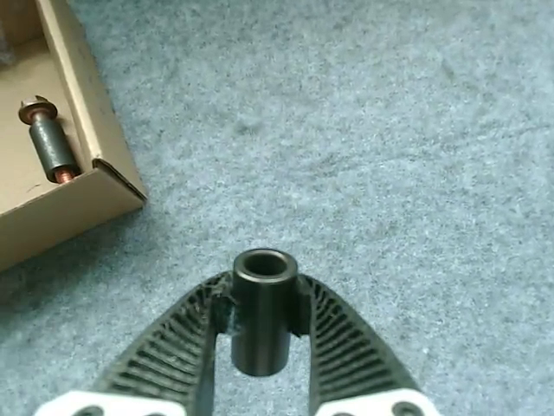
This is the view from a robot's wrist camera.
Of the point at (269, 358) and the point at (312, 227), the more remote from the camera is the point at (312, 227).
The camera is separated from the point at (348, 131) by 9.0 inches.
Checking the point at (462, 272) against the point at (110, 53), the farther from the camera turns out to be the point at (110, 53).
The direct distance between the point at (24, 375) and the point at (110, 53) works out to 7.8 inches.
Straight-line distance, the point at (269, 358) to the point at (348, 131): 5.8 inches.
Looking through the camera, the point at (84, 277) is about 8.3 inches away.
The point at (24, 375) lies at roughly 7.8 inches from the camera.
